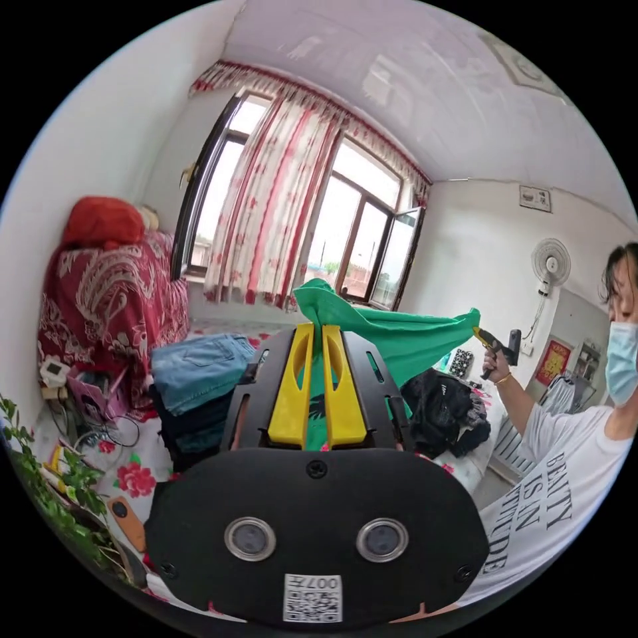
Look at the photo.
Along the viewing direction, how far away is the point at [474, 228]? Reply in plain English.
1.62 meters from the camera.
How long would a straight line from the point at [380, 389] to the point at [448, 367] be? Reply in plain English.
My estimate is 2.23 meters.
Going by depth from the camera, is the point at [380, 389] the nearer one relative to the point at [288, 303]?
Yes
Could you work out the distance between the point at [218, 248] and the point at [365, 395]? Reply in plain English.
It comes to 1.64 meters.
